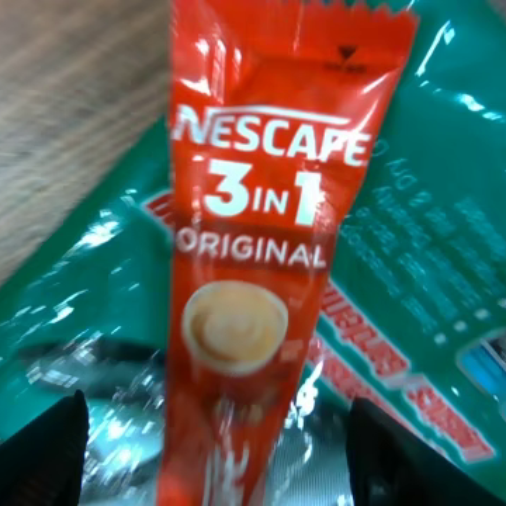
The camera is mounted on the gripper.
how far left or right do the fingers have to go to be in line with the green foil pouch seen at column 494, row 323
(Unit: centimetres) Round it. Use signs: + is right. 5
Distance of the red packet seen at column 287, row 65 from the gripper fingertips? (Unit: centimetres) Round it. 7
